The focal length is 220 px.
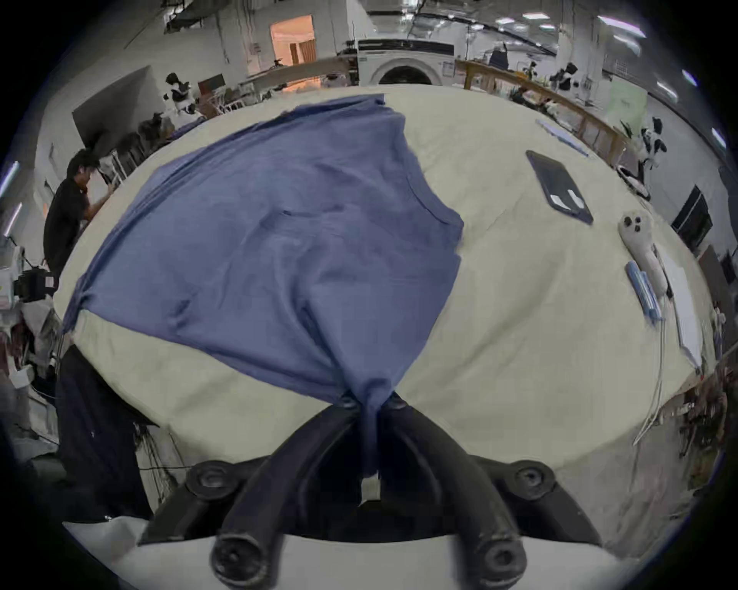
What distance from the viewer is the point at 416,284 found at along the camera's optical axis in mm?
142

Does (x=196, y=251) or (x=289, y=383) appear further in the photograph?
(x=196, y=251)

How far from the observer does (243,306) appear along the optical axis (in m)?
0.141

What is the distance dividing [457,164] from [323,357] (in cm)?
26.2

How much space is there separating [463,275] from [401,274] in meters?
0.049

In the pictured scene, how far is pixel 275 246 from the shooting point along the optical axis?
161 millimetres

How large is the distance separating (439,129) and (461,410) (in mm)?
396

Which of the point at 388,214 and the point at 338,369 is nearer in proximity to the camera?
the point at 338,369

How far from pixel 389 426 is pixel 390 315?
6.6cm

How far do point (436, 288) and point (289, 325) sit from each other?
101mm

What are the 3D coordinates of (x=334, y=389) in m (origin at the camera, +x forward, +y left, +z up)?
(0.115, 0.020, -0.054)

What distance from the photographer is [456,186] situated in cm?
20.1

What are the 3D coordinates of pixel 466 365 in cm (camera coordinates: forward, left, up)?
(12.4, -6.1, -4.4)

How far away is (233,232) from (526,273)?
26.0 centimetres

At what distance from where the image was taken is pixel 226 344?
0.456 ft

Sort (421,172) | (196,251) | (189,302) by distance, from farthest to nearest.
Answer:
(421,172), (196,251), (189,302)

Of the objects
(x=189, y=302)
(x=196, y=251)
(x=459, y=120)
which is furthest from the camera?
(x=459, y=120)

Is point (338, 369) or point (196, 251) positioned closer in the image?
point (338, 369)

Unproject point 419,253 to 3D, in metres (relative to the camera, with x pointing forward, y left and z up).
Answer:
(0.157, -0.037, 0.031)

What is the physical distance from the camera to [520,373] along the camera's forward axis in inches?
4.59

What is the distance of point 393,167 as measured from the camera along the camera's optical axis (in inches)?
8.19

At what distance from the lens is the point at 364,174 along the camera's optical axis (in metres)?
0.200

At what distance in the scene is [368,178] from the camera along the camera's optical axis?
0.644 feet
